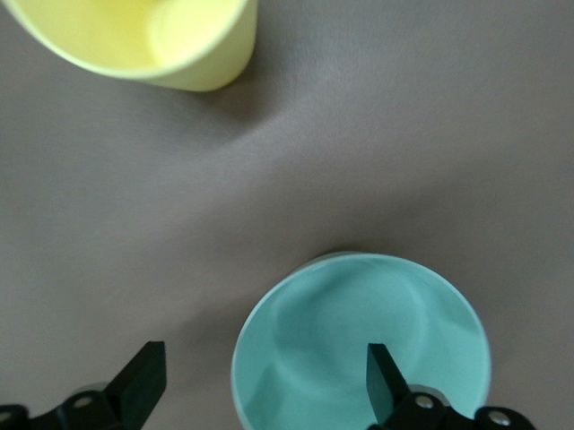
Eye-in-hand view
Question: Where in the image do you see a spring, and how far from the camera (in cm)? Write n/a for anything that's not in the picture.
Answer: n/a

